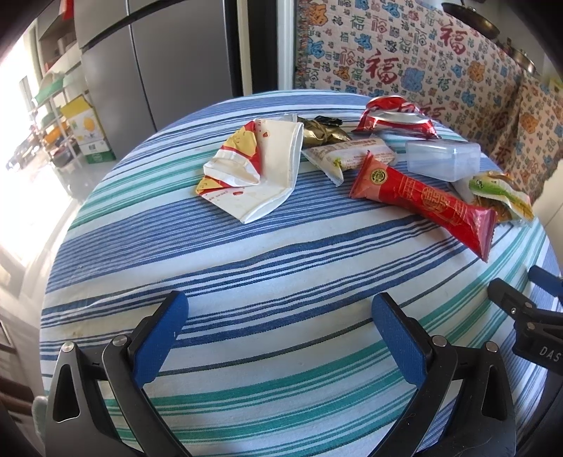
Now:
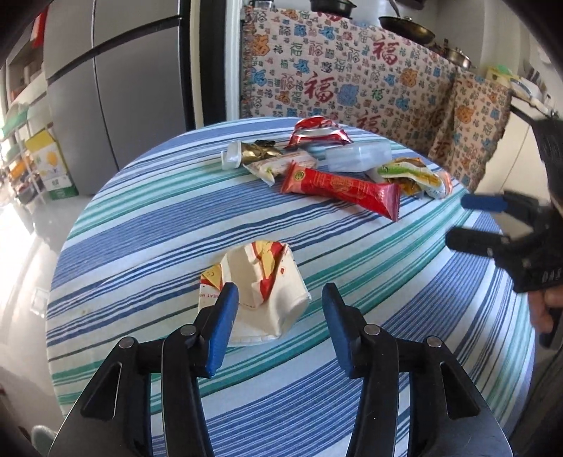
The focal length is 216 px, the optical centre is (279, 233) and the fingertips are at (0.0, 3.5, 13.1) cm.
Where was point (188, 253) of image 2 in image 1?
[206, 283]
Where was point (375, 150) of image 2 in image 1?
[468, 156]
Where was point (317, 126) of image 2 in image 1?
[396, 109]
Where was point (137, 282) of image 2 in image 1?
[133, 312]
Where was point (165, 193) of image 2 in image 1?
[189, 178]
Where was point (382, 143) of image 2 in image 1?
[473, 148]
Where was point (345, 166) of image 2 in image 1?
[429, 169]
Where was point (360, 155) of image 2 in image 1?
[454, 160]
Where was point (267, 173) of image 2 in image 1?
[334, 166]
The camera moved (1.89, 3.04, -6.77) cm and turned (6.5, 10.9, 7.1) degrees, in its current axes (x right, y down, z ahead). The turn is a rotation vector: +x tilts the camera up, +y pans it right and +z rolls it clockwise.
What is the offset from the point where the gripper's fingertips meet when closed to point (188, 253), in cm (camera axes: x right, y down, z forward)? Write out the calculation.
Match in image 1: (206, 283)
Lens distortion: small
Without the rotation = (206, 283) rotated by (-6.5, -10.9, -7.1) degrees = (162, 328)
Parallax in y = 328 - 253 = 75 px
Pixels from centre = 328 - 233 = 95 px
Depth = (focal length · move down - pixels from centre · move ahead) / parallax = (216 · 3.04 - 95 · (-6.77)) / 75 = (656.64 - (-643.15)) / 75 = 1299.79 / 75 = 17.3 cm
Right of the camera ≈ -7.8 cm
Down from the camera ≈ 1.7 cm
Offset = (right, down, depth) - fingertips = (-7.8, 1.7, 17.3) - (0.0, 3.5, 13.1) = (-7.8, -1.8, 4.2) cm
Is that point where the fingertips would close? no
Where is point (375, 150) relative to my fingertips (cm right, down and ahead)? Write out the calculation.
Match in image 1: (468, 156)
Lens distortion: too large to triangulate
Depth by eye ≈ 24.7 cm
Right of the camera ≈ 12.5 cm
Down from the camera ≈ -10.7 cm
Offset = (right, down, depth) - fingertips = (12.5, -10.7, 24.7) - (0.0, 3.5, 13.1) = (12.5, -14.2, 11.6) cm
Is that point where the fingertips would close? no
